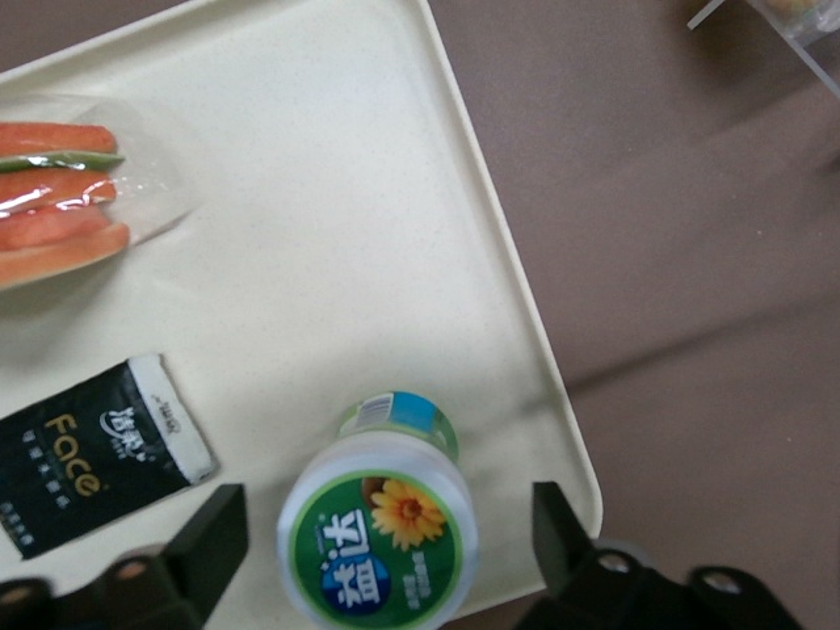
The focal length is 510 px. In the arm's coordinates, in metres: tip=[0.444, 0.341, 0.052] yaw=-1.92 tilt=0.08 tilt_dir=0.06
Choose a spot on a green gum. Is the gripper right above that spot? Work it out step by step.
Green gum: at (377, 533)
Spot straight below the gripper: (394, 489)
Offset right in the image ≈ -0.003 m
Offset up in the image ≈ -0.004 m
Image right, in the arm's axes = (cos(yaw), sin(yaw)) = (cos(-1.92), sin(-1.92)) = (-0.342, -0.940)
Image up, in the arm's axes = (-sin(yaw), cos(yaw)) = (0.940, -0.342)
Move = offset right × image right + offset up × image up = -0.003 × (-0.342, -0.940) + (-0.004) × (0.940, -0.342) = (-0.003, 0.004) m
Goal = tip + move = (0.444, 0.341) + (-0.003, 0.004) = (0.441, 0.345) m
Distance to move = √((-0.003)² + 0.004²) = 0.005 m
Lined up (within 0.02 m)? 0.005 < 0.02, so yes
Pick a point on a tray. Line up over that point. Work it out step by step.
Tray: at (330, 238)
Spot straight below the gripper: (394, 489)
Offset right in the image ≈ -0.030 m
Offset up in the image ≈ 0.083 m
Image right, in the arm's axes = (cos(yaw), sin(yaw)) = (cos(-1.92), sin(-1.92)) = (-0.342, -0.940)
Image up, in the arm's axes = (-sin(yaw), cos(yaw)) = (0.940, -0.342)
Move = offset right × image right + offset up × image up = -0.030 × (-0.342, -0.940) + 0.083 × (0.940, -0.342) = (0.088, 0.000) m
Goal = tip + move = (0.444, 0.341) + (0.088, 0.000) = (0.532, 0.341) m
Distance to move = √(0.088² + 0.000²) = 0.088 m
Lined up before moving (within 0.02 m)? 0.088 ≥ 0.02, so no
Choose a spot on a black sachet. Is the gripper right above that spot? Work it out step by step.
Black sachet: at (91, 454)
Spot straight below the gripper: (394, 489)
Offset right in the image ≈ -0.115 m
Offset up in the image ≈ 0.003 m
Image right, in the arm's axes = (cos(yaw), sin(yaw)) = (cos(-1.92), sin(-1.92)) = (-0.342, -0.940)
Image up, in the arm's axes = (-sin(yaw), cos(yaw)) = (0.940, -0.342)
Move = offset right × image right + offset up × image up = -0.115 × (-0.342, -0.940) + 0.003 × (0.940, -0.342) = (0.042, 0.107) m
Goal = tip + move = (0.444, 0.341) + (0.042, 0.107) = (0.486, 0.448) m
Distance to move = √(0.042² + 0.107²) = 0.115 m
Lined up (within 0.02 m)? 0.115 ≥ 0.02, so no
